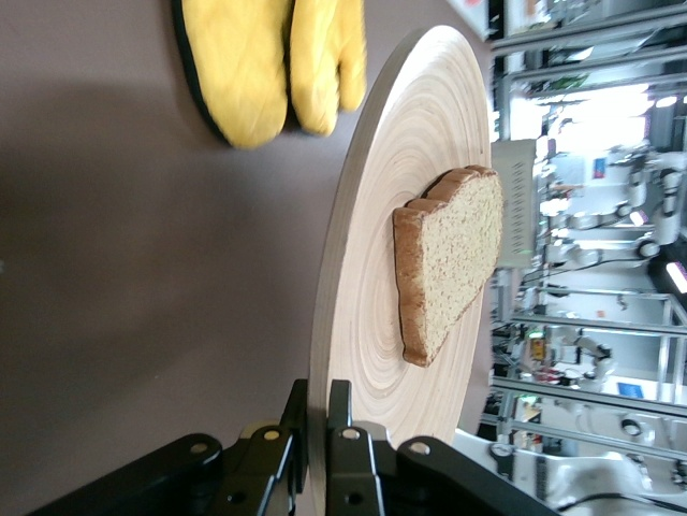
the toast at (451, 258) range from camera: 27.4cm
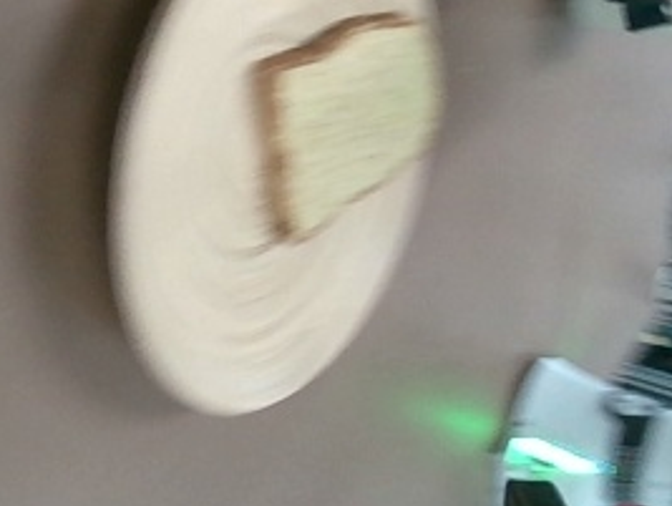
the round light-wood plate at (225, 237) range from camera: 54.6cm
